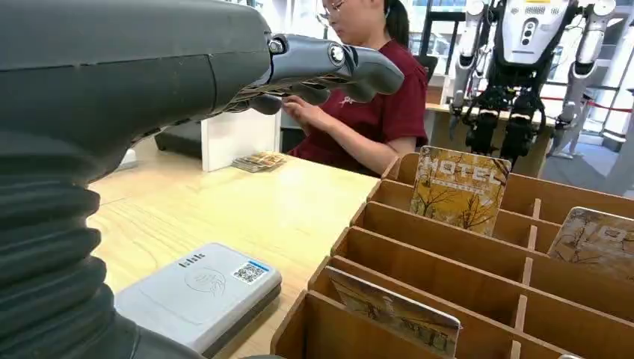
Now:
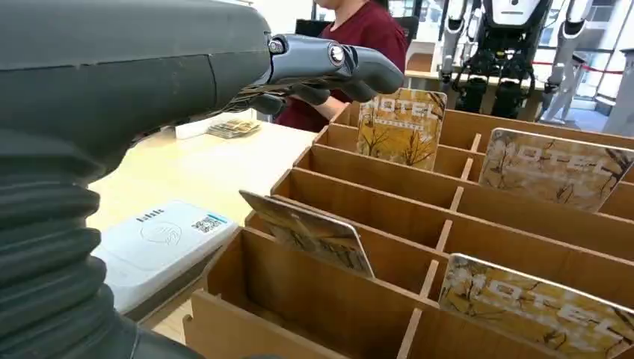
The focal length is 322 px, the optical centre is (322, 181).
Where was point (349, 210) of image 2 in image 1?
[411, 274]
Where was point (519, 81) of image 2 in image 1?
[529, 117]
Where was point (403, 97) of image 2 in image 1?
[464, 161]
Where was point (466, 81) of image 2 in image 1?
[477, 115]
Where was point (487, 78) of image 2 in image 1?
[498, 113]
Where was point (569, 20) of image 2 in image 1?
[579, 61]
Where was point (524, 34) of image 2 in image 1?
[534, 73]
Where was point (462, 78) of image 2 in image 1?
[473, 112]
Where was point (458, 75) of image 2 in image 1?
[469, 109]
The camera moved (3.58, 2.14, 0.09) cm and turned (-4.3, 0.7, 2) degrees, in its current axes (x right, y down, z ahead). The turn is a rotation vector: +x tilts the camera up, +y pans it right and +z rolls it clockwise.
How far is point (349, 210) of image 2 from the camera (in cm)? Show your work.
In image 1: (411, 274)
Lens distortion: small
With the camera's turn undone = (411, 274) rotated by (4.3, -0.7, -2) degrees = (408, 245)
Parallax in x = 408 - 349 = 59 px
Pixels from centre = 408 - 322 = 86 px
Depth = (focal length · move right - pixels from centre · move ahead) / parallax = (322 · 3.58 - 86 · 0.09) / 59 = (1152.76 - 7.74) / 59 = 1145.02 / 59 = 19.4 cm
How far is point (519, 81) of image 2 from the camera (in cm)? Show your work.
In image 1: (529, 117)
Lens distortion: small
With the camera's turn undone = (529, 117) rotated by (4.3, -0.7, -2) degrees = (524, 85)
Parallax in x = 524 - 519 = 5 px, too small to triangulate
Estimated depth ≈ 169.6 cm
